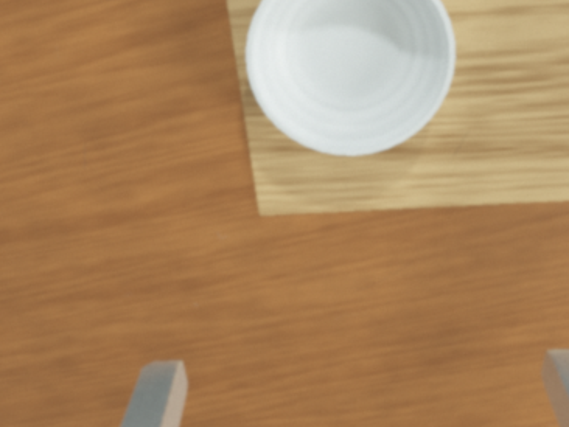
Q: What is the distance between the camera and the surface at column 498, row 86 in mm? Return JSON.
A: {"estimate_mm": 353}
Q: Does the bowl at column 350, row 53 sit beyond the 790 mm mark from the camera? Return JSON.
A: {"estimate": false}
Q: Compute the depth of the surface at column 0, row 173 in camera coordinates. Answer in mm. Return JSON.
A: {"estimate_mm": 422}
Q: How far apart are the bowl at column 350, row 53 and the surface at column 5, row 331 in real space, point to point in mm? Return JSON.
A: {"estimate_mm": 366}
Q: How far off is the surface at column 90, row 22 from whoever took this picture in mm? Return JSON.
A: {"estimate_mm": 357}
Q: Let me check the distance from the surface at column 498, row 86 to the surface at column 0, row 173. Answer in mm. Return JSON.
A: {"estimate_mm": 341}
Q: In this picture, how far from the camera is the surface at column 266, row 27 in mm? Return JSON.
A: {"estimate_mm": 328}
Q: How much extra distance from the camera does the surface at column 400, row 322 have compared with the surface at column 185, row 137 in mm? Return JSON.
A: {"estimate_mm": 73}
